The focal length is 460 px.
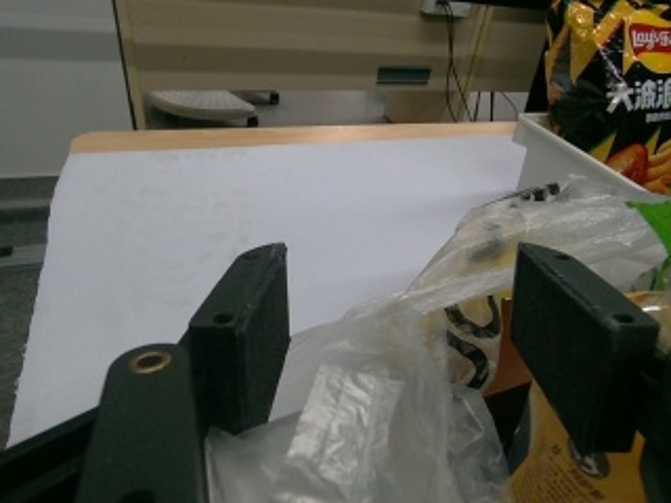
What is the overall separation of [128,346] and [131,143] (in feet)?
0.920

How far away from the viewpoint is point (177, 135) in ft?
1.636

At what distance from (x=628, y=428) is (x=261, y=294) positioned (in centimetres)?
6.4

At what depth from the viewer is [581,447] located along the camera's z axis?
7.2cm

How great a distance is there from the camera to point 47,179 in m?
1.352

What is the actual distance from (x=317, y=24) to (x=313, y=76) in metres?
0.164

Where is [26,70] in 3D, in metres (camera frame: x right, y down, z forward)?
(-0.792, -0.465, 1.195)

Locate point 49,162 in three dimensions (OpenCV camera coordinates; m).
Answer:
(-0.823, -0.257, 1.339)

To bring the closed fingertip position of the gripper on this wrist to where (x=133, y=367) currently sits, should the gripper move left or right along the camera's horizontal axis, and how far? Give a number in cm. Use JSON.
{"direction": "left", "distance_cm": 4.3}

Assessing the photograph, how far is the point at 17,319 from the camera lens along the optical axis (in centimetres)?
102.2

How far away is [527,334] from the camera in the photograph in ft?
0.300

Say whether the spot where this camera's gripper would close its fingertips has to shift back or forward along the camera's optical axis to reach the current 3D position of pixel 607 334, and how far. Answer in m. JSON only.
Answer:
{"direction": "back", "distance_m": 0.046}

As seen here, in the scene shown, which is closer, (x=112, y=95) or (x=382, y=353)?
(x=382, y=353)

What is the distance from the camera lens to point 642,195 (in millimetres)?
307

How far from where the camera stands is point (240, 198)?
392mm

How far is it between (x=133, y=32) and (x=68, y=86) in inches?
9.00

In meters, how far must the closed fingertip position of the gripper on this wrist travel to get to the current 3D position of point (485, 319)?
0.078

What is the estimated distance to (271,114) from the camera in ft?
6.951

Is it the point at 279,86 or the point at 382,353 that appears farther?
the point at 279,86

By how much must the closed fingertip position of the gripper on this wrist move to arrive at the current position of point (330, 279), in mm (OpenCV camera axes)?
(-18, 12, 206)

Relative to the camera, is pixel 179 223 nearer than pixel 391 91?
Yes

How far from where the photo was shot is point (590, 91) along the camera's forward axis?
356mm

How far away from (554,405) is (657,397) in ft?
0.069

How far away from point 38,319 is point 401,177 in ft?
1.065

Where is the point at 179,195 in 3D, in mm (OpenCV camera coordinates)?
(-130, -46, 385)

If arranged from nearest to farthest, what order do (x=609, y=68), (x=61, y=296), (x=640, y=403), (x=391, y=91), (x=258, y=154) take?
(x=640, y=403) < (x=61, y=296) < (x=609, y=68) < (x=258, y=154) < (x=391, y=91)

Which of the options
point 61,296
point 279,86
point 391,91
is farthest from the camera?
point 391,91
